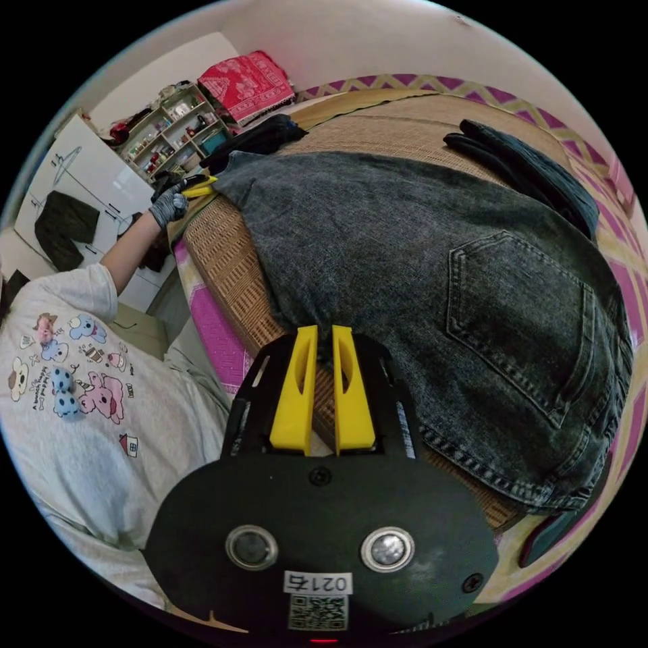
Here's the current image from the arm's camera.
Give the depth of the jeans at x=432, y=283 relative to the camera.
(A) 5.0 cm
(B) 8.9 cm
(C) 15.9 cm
(C) 15.9 cm
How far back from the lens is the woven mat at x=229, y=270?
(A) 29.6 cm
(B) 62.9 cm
(A) 29.6 cm
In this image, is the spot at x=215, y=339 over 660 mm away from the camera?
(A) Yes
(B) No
(B) No
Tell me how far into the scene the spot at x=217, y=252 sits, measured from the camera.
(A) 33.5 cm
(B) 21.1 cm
(A) 33.5 cm
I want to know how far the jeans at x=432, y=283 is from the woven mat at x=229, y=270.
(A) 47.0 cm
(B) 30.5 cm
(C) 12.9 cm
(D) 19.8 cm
(B) 30.5 cm
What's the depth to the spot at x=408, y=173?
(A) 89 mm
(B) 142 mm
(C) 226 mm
(C) 226 mm
